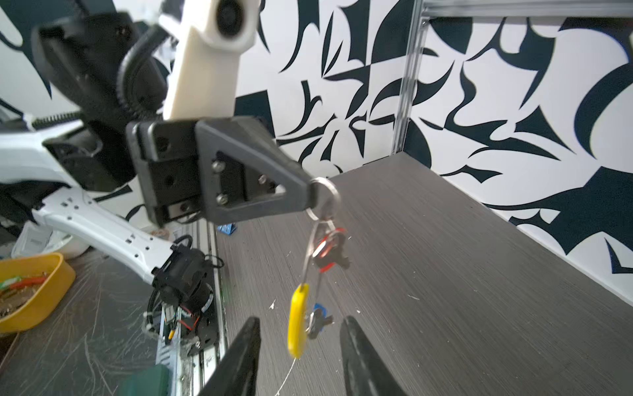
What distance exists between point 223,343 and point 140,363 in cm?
15.6

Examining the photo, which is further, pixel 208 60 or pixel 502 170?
pixel 502 170

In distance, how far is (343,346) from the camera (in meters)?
0.091

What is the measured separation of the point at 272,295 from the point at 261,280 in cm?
4.6

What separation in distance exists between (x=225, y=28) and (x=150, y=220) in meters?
0.121

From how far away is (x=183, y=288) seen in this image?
1.299 feet

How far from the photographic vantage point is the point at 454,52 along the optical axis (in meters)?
0.593

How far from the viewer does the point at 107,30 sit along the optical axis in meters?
0.155

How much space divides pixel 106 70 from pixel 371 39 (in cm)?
67.7

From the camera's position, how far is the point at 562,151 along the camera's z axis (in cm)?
45.5

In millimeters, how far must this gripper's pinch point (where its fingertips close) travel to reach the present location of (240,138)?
100

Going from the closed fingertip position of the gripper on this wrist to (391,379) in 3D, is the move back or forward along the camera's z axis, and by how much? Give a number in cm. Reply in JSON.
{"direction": "back", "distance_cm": 3.4}

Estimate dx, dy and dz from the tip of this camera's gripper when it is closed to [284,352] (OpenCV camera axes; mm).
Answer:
(-31, 211, 313)

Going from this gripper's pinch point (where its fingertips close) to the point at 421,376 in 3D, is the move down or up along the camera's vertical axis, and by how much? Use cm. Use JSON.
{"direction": "down", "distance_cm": 21.8}

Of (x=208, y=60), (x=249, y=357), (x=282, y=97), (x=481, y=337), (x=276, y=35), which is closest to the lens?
(x=249, y=357)

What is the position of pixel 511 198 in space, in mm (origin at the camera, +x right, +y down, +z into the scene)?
(535, -5, 563)

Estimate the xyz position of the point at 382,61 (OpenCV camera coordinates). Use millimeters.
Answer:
(248, -399, 680)

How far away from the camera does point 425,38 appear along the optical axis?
65.6 centimetres

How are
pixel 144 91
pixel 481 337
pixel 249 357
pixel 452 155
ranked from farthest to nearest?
pixel 452 155 > pixel 481 337 > pixel 144 91 > pixel 249 357

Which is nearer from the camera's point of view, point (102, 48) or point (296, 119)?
point (102, 48)

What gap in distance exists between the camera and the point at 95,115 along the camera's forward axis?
0.174 metres

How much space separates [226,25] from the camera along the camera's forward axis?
0.419 ft

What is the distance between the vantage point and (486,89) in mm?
551

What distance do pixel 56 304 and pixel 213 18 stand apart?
73.7 centimetres

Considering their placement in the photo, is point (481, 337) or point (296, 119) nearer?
point (481, 337)

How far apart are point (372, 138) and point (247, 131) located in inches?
30.46

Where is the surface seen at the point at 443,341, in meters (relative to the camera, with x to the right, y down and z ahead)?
(0.251, 0.234, 0.391)
